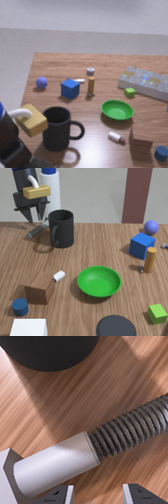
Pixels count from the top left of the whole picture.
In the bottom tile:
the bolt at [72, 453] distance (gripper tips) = 2 cm
